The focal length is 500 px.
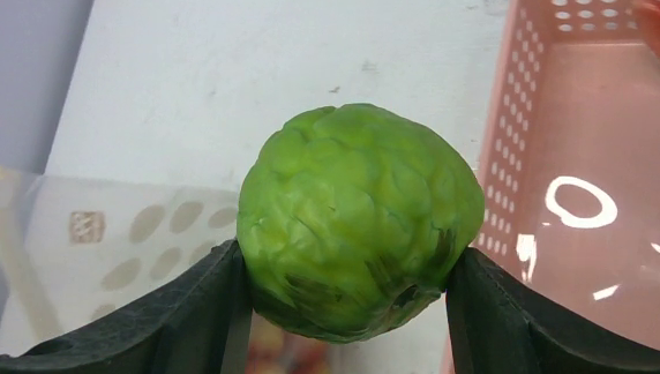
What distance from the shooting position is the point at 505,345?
8.5 centimetres

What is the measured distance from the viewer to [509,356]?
8.3 centimetres

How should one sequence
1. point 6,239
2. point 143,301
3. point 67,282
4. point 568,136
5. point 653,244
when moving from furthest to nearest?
1. point 568,136
2. point 653,244
3. point 67,282
4. point 6,239
5. point 143,301

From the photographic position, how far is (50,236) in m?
0.273

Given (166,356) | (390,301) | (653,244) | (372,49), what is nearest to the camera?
(166,356)

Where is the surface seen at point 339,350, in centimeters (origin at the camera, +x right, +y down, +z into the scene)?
(0.9, 13.2, 40.5)

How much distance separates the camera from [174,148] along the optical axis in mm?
573

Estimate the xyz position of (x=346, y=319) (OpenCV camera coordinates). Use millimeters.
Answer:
(4, 33, 123)

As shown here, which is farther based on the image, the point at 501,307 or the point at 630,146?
the point at 630,146

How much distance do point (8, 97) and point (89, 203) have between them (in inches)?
20.04

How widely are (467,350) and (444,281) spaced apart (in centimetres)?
2.3

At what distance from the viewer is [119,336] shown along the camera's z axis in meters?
0.079

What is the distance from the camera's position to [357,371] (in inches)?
15.55

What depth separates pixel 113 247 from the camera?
305 millimetres

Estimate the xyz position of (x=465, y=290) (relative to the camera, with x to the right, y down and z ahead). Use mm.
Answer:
(32, 24, 117)

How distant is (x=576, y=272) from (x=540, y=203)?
53 mm

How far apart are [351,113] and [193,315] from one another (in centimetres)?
6.8

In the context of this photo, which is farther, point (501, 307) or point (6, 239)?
point (6, 239)

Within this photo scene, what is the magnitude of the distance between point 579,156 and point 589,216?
43 millimetres

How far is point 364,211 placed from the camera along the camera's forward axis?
116 millimetres

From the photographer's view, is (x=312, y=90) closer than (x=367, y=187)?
No

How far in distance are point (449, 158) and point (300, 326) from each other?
2.34 inches

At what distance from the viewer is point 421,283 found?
0.126m
